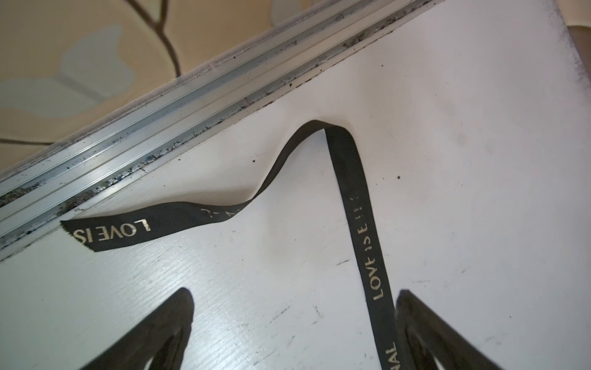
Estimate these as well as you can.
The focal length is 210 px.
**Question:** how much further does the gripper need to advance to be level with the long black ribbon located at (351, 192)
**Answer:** 10.0 cm

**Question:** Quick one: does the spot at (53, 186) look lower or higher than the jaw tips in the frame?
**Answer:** higher

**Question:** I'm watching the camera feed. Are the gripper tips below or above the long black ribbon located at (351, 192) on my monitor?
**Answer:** below

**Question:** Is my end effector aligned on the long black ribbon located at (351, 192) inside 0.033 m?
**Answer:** no

